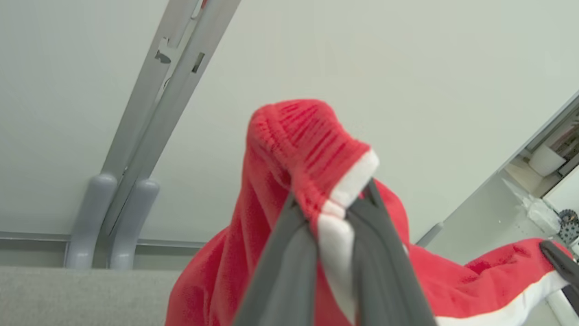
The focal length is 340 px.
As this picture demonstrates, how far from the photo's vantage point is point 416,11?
538 mm

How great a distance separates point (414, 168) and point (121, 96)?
0.68m

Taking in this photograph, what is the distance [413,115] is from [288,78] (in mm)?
320

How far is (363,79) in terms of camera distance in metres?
0.61

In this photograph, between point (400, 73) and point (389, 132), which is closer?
point (400, 73)

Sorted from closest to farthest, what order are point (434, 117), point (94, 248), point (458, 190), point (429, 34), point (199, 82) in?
point (199, 82) < point (429, 34) < point (94, 248) < point (434, 117) < point (458, 190)

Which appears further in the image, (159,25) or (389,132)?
(389,132)

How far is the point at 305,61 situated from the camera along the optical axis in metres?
0.55

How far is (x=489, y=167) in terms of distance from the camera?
99.2 cm

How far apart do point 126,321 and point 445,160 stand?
81.3cm

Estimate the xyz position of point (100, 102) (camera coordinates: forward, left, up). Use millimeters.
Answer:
(498, 268, 87)

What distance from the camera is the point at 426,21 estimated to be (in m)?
0.56

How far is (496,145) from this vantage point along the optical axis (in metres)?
0.92

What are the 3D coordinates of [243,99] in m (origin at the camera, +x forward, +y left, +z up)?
(0.563, 0.076, 0.106)

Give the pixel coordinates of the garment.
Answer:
(290, 134)

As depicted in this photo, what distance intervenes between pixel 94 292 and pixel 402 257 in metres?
0.34

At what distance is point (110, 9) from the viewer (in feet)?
1.37

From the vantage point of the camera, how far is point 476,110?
774 mm
